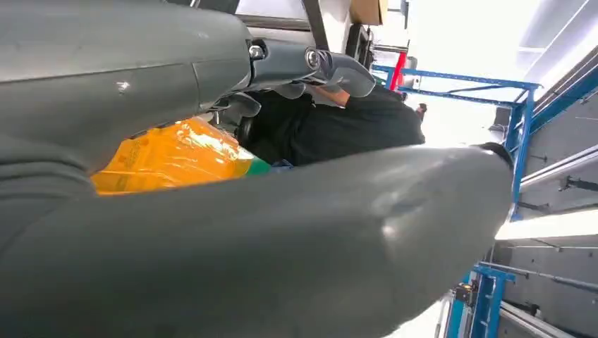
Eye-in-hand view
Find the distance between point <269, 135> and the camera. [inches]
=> It's about 51.1 inches away.
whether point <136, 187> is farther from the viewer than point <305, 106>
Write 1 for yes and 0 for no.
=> 0
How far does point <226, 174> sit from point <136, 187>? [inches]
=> Approximately 8.5 inches.
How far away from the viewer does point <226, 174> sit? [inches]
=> Depth: 23.4 inches.
